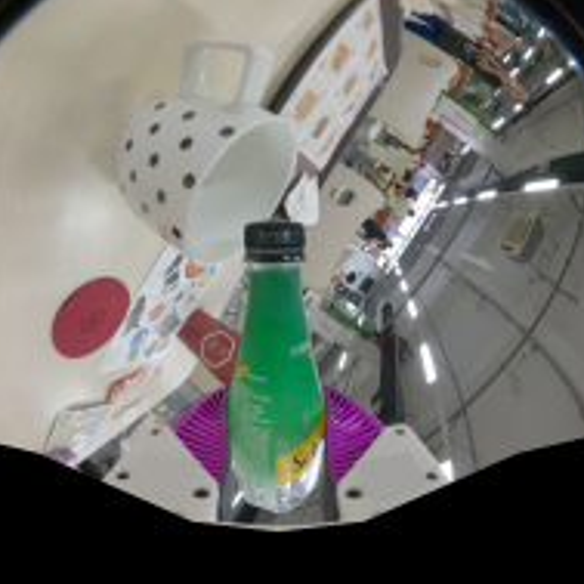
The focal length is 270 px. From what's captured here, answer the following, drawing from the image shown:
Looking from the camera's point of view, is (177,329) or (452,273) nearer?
(177,329)

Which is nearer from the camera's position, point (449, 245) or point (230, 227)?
point (230, 227)

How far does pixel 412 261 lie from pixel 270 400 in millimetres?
7869

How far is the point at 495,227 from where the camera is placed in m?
4.14

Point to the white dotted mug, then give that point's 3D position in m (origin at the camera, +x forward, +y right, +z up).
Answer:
(205, 159), at (0.113, -0.041, 0.064)

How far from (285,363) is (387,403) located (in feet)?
15.34

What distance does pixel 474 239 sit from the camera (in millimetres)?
4851

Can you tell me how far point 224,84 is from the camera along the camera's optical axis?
166mm

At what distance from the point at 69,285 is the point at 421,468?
25.1cm

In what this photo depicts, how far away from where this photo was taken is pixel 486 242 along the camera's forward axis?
4.32 meters

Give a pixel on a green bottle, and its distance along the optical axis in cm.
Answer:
(276, 375), 10.0 cm

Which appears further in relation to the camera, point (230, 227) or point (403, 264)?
point (403, 264)

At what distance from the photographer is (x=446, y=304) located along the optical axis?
4.98 metres

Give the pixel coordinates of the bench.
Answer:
[57,128]

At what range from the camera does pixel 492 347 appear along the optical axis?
3.10 meters

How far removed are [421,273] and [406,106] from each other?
22.597 ft

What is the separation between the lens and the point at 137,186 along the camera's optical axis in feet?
0.44

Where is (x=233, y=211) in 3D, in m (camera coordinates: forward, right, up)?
(0.185, -0.042, 0.058)

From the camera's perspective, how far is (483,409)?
2699 mm

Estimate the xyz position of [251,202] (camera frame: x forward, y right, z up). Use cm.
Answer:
(18.6, -2.9, 6.5)
